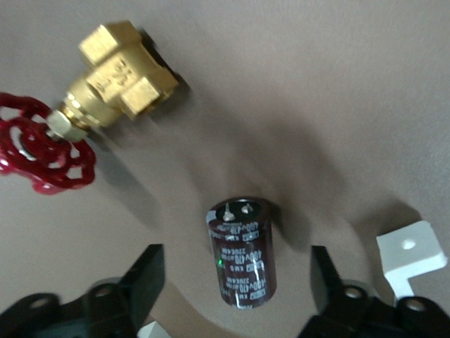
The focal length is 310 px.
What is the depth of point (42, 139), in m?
0.130
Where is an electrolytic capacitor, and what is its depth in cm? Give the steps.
Position in the image: (242, 255)
Edges: (237, 197), (245, 309)
Size in pixels = √((245 − 237)² + (309 − 197)²) = 112 px
Real size ≈ 5.3 cm
Distance from the camera = focal length × real size / size in pixels = 310 × 5.3 / 112 = 14.7 cm
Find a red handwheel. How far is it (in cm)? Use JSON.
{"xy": [61, 175], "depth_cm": 13.1}
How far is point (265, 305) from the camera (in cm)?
18.1
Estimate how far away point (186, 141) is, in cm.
15.1
